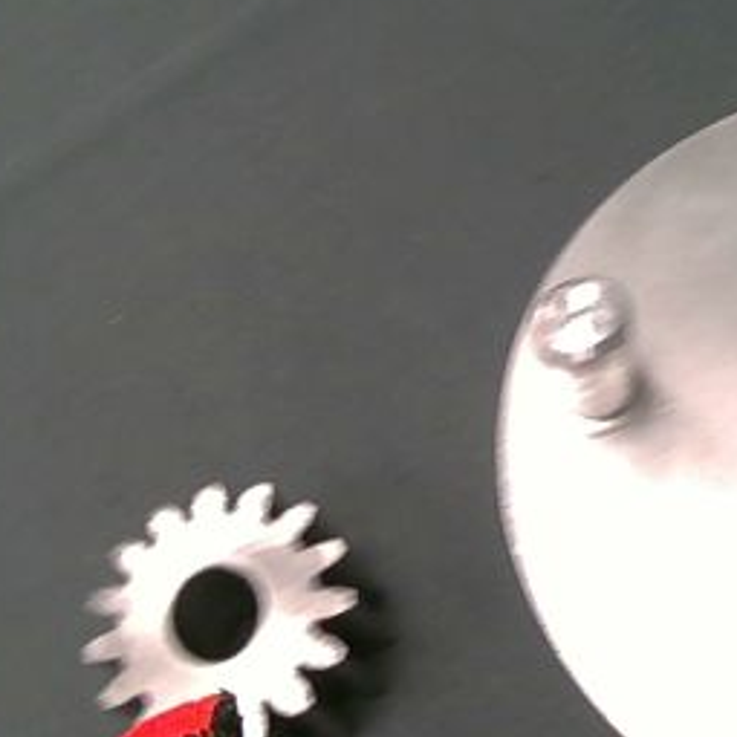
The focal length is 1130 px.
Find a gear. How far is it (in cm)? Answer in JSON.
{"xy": [247, 541], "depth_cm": 17.0}
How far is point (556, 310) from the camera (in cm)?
16.7
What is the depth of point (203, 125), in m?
0.229
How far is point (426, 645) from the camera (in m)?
0.185
